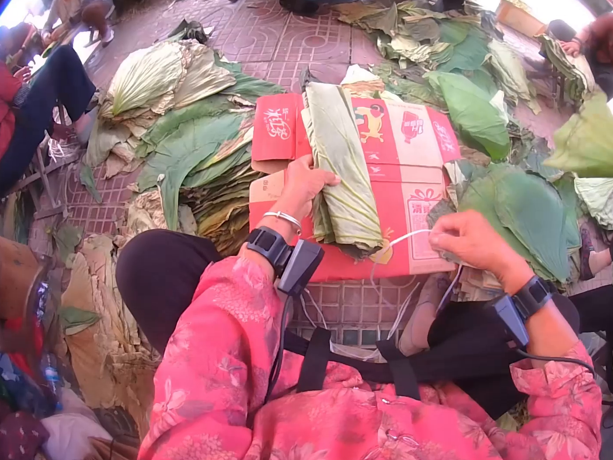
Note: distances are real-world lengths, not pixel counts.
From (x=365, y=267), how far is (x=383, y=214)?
0.107 metres

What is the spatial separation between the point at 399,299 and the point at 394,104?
1.620ft

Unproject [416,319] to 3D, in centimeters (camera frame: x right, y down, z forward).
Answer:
(26.8, 22.1, 59.4)

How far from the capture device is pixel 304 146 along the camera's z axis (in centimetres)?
49.3

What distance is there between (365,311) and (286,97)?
55.0cm

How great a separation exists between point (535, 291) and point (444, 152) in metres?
0.394

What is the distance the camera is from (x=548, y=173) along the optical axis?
27.77 inches

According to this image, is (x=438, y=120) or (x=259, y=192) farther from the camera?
(x=438, y=120)

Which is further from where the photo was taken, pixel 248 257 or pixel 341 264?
pixel 341 264

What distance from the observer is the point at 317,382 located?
11.95 inches

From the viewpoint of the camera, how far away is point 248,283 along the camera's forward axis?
11.43 inches

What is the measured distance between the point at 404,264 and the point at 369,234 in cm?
11.0

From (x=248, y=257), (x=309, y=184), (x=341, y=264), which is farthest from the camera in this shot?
(x=341, y=264)

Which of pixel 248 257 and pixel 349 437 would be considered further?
pixel 248 257

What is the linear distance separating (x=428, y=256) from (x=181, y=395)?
46.4cm

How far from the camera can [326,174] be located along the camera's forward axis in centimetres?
39.6

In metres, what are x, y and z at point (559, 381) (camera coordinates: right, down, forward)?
(0.278, 0.170, 0.161)

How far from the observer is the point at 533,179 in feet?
1.589

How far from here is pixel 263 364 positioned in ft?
0.884

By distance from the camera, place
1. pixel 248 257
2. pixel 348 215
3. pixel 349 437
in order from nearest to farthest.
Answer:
pixel 349 437, pixel 248 257, pixel 348 215

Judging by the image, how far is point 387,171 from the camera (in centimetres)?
49.6

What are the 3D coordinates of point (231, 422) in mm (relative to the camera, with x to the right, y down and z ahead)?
(-73, 167, 185)

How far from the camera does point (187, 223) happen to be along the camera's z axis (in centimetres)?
58.9
